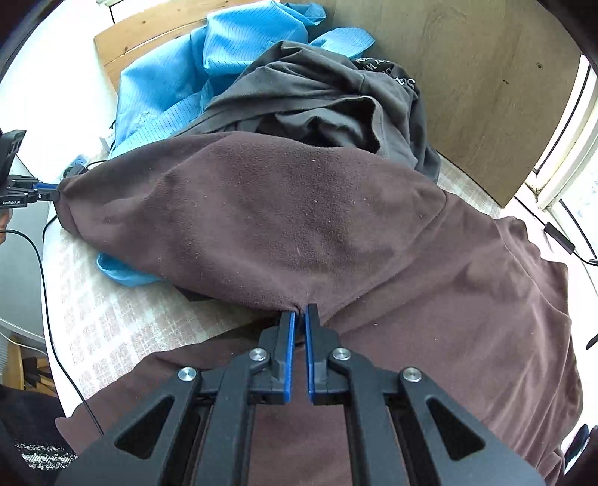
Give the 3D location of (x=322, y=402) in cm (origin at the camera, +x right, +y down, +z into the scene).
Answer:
(0.8, 5.1, 6.5)

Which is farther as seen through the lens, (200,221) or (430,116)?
(430,116)

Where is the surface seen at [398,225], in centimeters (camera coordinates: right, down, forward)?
(6.7, -1.7, 14.6)

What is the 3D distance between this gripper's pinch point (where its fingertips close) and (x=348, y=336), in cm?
5.1

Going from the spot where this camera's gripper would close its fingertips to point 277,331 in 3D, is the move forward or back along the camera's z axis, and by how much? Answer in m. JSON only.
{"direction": "back", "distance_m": 0.032}

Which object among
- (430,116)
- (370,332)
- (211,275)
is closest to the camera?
(211,275)

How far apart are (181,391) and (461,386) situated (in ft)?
0.647

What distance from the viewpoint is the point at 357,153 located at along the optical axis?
131mm

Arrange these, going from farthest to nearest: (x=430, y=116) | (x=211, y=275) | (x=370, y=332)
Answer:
(x=430, y=116) → (x=370, y=332) → (x=211, y=275)

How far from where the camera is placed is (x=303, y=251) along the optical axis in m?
0.129

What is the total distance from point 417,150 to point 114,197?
29.2 cm

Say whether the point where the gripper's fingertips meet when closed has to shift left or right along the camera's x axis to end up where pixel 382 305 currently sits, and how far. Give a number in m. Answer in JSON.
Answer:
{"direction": "right", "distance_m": 0.061}

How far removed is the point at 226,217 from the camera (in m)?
0.124

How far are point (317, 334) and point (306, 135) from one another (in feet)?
0.454

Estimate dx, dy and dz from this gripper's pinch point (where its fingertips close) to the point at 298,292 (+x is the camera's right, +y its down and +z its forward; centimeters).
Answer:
(-0.2, -1.4, -0.8)

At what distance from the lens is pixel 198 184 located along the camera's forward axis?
0.121m

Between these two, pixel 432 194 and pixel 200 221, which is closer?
pixel 200 221

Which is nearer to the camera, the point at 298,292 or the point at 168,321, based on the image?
the point at 298,292

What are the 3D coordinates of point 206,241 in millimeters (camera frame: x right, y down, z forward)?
(-50, -5, 118)

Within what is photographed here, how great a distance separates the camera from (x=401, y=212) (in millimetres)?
147

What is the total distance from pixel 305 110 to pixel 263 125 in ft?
0.120

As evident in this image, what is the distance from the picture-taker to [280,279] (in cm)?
12.2

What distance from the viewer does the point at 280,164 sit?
4.94 inches

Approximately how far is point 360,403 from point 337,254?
0.289 feet

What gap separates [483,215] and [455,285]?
0.311ft

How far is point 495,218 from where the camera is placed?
0.226 metres

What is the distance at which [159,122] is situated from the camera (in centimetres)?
23.7
